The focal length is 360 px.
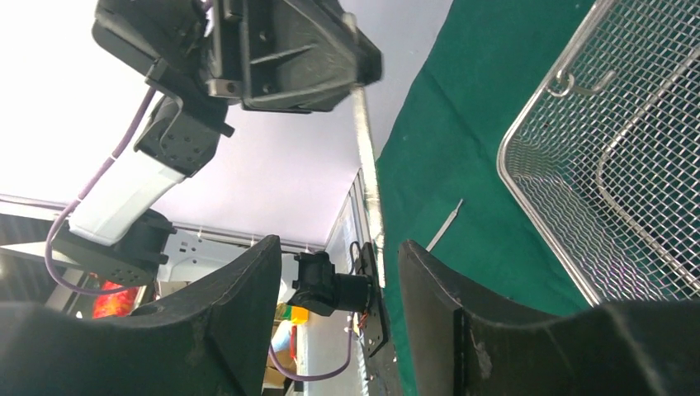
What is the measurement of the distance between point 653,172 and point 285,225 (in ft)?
2.650

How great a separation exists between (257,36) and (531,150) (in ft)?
0.697

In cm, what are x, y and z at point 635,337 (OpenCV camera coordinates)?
(2.7, 1.3, 3.3)

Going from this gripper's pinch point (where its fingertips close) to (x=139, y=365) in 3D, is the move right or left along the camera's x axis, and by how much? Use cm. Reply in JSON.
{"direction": "left", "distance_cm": 2.7}

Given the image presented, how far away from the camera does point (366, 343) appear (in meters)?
0.597

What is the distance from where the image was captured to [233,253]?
0.524 meters

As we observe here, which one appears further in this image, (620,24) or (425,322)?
(620,24)

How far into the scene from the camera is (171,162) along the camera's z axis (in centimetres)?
33.2

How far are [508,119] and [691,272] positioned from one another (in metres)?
0.217

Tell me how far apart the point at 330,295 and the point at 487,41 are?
1.387ft

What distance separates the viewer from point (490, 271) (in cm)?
35.8

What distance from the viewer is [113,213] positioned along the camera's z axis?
15.39 inches

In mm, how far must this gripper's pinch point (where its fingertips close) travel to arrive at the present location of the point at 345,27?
101

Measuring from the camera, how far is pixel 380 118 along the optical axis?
2.398ft

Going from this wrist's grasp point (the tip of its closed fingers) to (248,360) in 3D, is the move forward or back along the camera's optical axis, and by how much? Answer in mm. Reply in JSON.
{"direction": "back", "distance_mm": 53}

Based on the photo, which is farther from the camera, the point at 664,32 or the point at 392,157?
the point at 392,157

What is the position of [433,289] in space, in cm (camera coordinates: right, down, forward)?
(2.2, 2.2, 8.9)

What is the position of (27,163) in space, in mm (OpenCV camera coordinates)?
(-688, -84, 764)

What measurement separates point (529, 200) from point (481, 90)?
235 mm

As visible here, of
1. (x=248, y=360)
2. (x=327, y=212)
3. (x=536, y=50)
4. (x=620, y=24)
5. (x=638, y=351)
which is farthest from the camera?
(x=327, y=212)

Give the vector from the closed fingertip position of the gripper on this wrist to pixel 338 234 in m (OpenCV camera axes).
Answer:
(-0.016, 0.063, 0.750)

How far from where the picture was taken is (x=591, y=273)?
201 mm

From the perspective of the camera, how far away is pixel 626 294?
197 millimetres

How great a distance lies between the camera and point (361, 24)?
1.988 feet

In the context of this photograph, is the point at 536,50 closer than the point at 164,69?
No

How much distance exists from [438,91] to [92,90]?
24.83 inches

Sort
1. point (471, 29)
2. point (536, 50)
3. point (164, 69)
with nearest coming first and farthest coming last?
1. point (164, 69)
2. point (536, 50)
3. point (471, 29)
